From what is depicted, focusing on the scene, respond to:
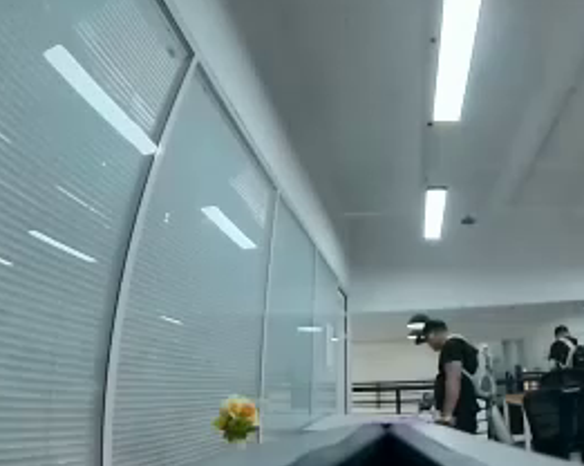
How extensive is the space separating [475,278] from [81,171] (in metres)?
4.849

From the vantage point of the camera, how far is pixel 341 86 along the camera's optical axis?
295.5cm

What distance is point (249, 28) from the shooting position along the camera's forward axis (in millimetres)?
1940

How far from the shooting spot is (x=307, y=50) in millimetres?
2641

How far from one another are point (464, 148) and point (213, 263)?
3.193 meters

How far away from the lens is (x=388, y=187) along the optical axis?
167.43 inches

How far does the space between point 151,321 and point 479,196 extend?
14.429 feet

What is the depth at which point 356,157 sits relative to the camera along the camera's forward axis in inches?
150.60

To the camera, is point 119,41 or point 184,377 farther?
point 184,377

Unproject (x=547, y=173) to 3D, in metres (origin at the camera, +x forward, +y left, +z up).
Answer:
(3.525, -3.219, 0.847)

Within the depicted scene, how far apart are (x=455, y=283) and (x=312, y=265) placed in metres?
2.664

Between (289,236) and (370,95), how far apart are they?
1.583 metres

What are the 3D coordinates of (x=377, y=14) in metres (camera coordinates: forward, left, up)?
(2.281, -0.558, 1.662)

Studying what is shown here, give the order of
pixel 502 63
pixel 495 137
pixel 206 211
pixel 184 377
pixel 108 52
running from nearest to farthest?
1. pixel 108 52
2. pixel 184 377
3. pixel 206 211
4. pixel 502 63
5. pixel 495 137

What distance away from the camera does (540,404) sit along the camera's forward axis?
4.344ft

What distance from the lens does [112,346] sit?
3.065 feet

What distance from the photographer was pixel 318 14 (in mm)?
2340

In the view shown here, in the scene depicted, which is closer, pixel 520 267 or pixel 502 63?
pixel 502 63

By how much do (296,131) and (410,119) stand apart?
1.274 metres

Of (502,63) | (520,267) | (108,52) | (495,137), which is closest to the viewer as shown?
(108,52)

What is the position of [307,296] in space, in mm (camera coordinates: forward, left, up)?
(2816, -121, -533)

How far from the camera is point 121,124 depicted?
41.51 inches

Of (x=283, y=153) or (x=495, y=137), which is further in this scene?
(x=495, y=137)
